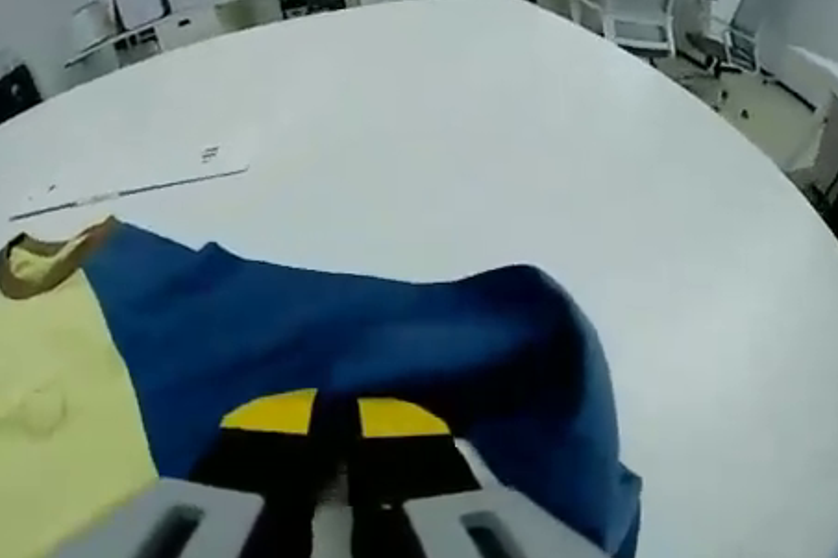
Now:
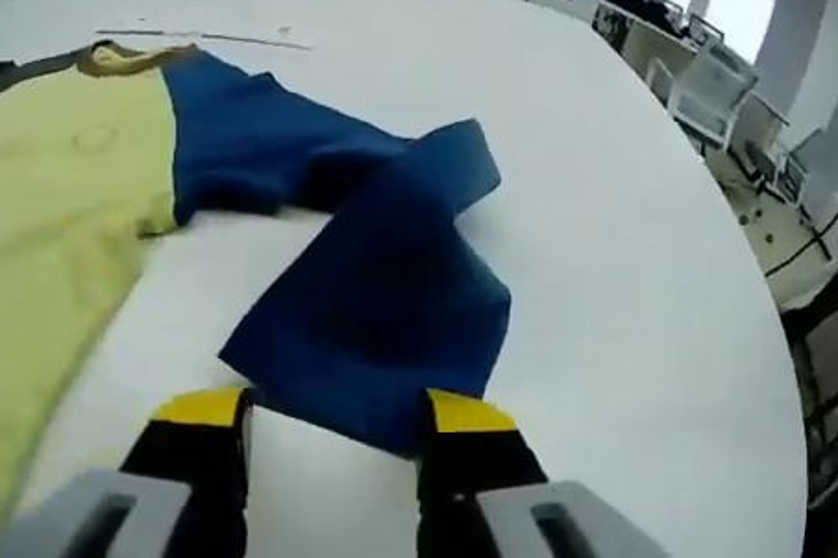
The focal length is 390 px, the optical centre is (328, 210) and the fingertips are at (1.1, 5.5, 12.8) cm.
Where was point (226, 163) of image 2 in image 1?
[215, 413]
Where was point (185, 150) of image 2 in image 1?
[153, 407]
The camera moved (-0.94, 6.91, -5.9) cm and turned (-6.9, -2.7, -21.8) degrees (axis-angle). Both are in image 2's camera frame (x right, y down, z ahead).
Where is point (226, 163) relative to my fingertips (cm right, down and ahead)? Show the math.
Match in image 1: (215, 413)
Lens distortion: too large to triangulate
Estimated depth ~ 19.8 cm
Right of the camera ~ -5.3 cm
Down from the camera ~ -2.5 cm
From the fingertips = (right, down, depth) - fingertips = (-5.3, -2.5, 19.8) - (1.1, 5.5, 12.8) = (-6.4, -8.0, 7.0) cm
Is that point where the fingertips would close? no
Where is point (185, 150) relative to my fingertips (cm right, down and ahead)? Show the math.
Match in image 1: (153, 407)
Lens distortion: too large to triangulate
Estimated depth ~ 20.7 cm
Right of the camera ~ -8.0 cm
Down from the camera ~ -3.4 cm
From the fingertips = (right, down, depth) - fingertips = (-8.0, -3.4, 20.7) - (1.1, 5.5, 12.8) = (-9.1, -8.9, 7.9) cm
Is that point where the fingertips would close? no
